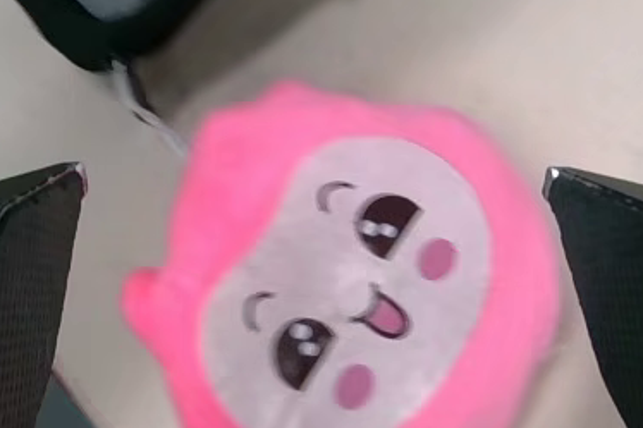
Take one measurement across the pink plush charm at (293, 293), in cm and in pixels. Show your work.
True size ≈ 8.0 cm
Edges: (172, 234), (520, 404)
Size in the image = √((520 − 172)² + (404 − 234)²) = 387 px
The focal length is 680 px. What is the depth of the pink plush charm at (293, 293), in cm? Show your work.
Distance = focal length × true size / size in the image = 680 × 8.0 / 387 = 14.1 cm
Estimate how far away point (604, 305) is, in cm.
8.8
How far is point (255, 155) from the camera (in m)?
0.15
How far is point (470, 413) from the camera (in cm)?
12.8
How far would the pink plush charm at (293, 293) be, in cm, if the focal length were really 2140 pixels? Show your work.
Distance = focal length × true size / size in the image = 2140 × 8.0 / 387 = 44.2 cm
